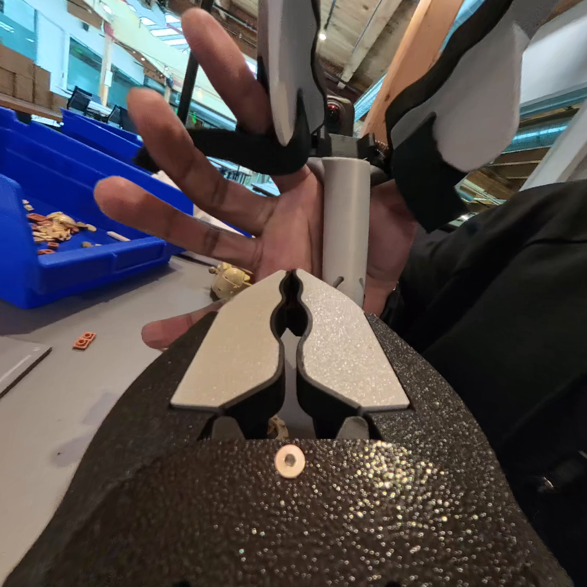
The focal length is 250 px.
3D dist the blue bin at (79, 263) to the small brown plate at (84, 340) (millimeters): 62
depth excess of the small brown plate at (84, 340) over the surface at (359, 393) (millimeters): 122
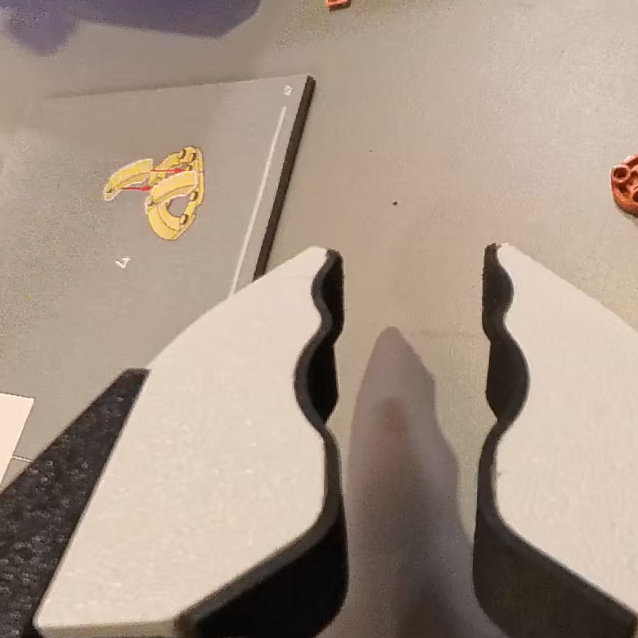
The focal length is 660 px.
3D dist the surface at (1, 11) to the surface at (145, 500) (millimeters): 310
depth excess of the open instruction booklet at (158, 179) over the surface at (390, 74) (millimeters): 30
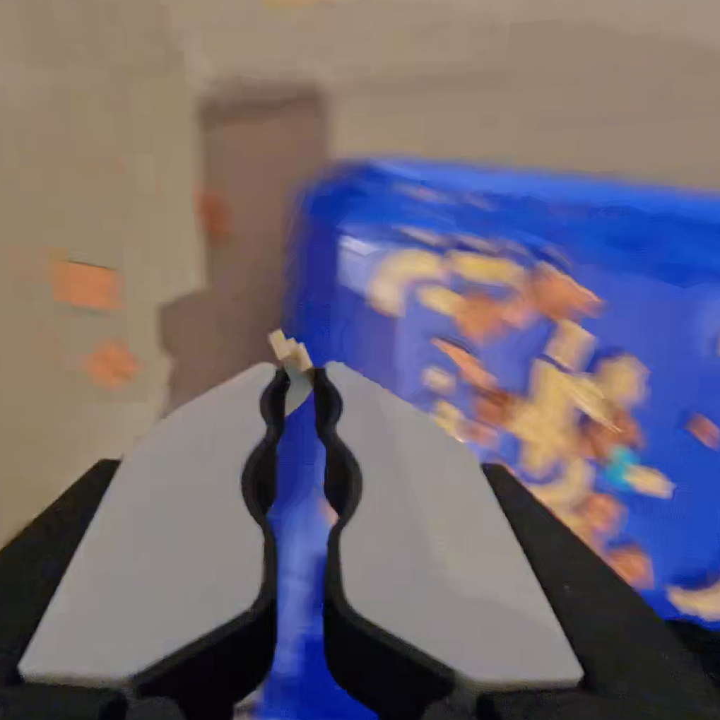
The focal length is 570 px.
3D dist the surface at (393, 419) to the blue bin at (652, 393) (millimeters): 189
